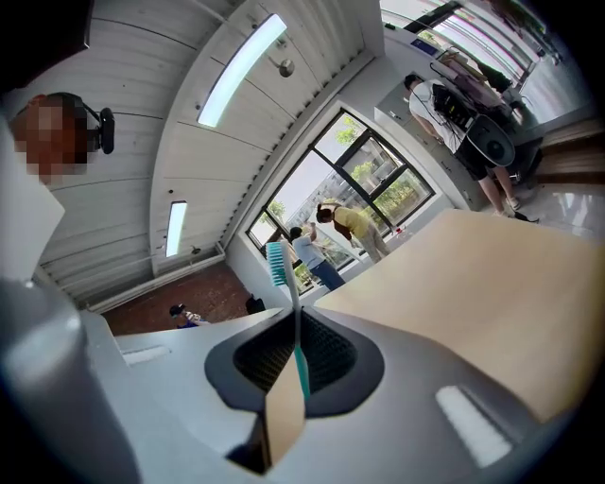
### Going by depth from the camera, is the point at column 347, row 255 the nearer one relative to the point at column 252, row 276?
[1] No
[2] Yes
[2]

### Give me the range from the camera to the point at column 263, row 252.
[1] 1.5 meters
[2] 3.3 meters
[3] 2.2 meters
[2]

### The point at column 293, row 194 vs the point at column 262, row 285: is the first one nearer the camera?
[1] No
[2] Yes
[2]

